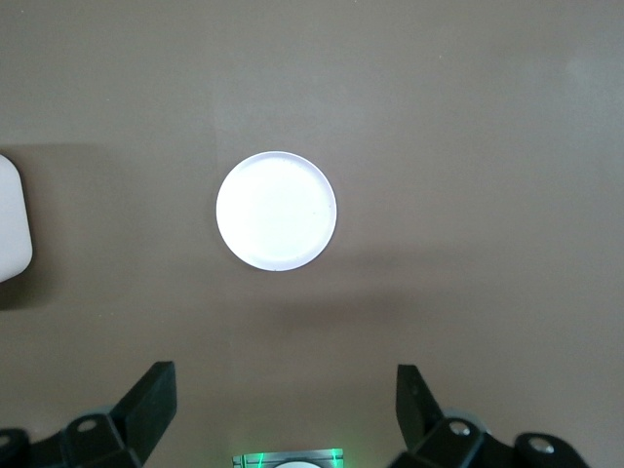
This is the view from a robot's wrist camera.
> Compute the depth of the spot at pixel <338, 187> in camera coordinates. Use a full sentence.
The spot at pixel <338, 187> lies at roughly 595 millimetres from the camera.
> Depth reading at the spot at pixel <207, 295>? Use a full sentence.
The image puts the spot at pixel <207, 295> at a depth of 621 millimetres.
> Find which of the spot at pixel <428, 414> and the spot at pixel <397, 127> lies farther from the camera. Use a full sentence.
In terms of distance to the camera, between the spot at pixel <428, 414> and the spot at pixel <397, 127> the larger belongs to the spot at pixel <397, 127>.
